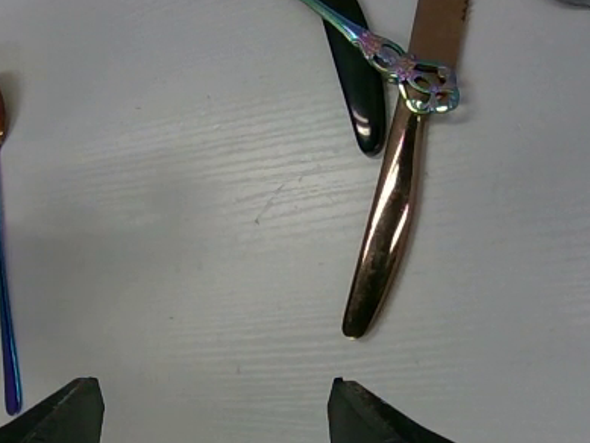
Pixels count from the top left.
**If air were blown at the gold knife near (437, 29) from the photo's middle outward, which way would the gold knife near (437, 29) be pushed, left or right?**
Right.

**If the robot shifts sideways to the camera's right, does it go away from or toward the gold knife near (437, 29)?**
Toward.

